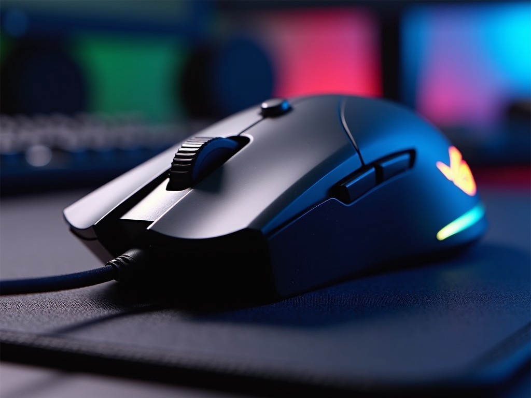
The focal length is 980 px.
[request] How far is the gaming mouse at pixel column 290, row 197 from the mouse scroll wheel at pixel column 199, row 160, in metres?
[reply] 0.027
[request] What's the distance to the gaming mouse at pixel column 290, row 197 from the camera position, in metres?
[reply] 0.227
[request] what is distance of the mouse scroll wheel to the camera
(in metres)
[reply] 0.240
